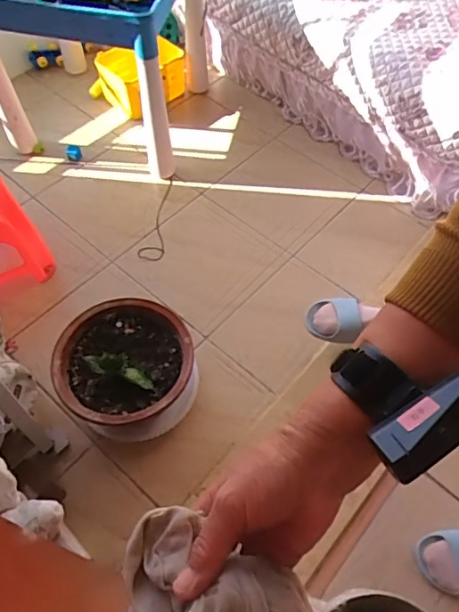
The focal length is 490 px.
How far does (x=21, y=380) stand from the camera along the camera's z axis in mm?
857

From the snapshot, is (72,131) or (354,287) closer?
(354,287)

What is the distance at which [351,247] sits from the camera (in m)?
1.207

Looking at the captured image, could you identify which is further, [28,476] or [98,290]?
[98,290]

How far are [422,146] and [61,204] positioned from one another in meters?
0.885

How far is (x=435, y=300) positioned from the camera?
314 millimetres

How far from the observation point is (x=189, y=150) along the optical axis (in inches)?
53.53

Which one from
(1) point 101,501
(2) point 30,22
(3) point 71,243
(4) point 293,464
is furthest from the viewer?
(3) point 71,243

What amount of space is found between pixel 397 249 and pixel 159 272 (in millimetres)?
575

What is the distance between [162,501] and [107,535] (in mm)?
104

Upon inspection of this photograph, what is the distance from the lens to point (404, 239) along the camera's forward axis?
1211mm

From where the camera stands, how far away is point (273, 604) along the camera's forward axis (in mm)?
302

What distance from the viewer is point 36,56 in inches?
56.94

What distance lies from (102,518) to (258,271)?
61.5cm

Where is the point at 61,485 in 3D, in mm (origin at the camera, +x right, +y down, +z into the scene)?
(-286, 306, 852)

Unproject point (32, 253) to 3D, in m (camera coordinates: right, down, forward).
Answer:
(-0.421, -0.113, 1.063)

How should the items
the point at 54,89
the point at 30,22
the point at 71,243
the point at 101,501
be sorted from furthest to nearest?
the point at 54,89 → the point at 71,243 → the point at 30,22 → the point at 101,501

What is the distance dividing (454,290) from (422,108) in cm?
96.1

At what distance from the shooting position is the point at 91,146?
1.339m

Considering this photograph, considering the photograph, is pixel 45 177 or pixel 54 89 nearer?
pixel 45 177

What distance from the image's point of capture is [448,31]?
1.197 meters

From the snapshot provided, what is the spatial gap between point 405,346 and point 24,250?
36.13 inches

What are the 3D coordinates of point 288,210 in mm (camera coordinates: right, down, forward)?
(150, -243, 1254)
